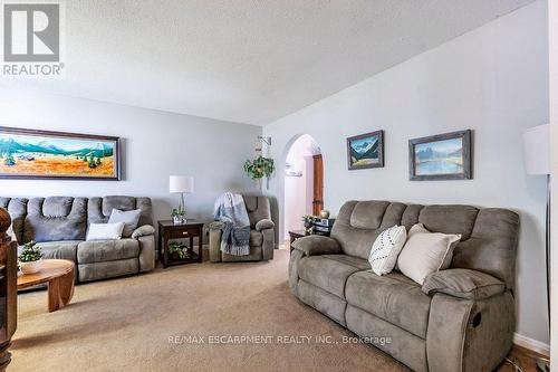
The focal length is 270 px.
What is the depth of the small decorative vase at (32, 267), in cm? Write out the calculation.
Endpoints: (19, 268), (41, 265)
True size ≈ 19.6 cm
Size in pixels = √((41 - 19)² + (268 - 265)²) = 22 px
Distance from the camera = focal length × true size / size in pixels = 270 × 19.6 / 22 = 240.5 cm
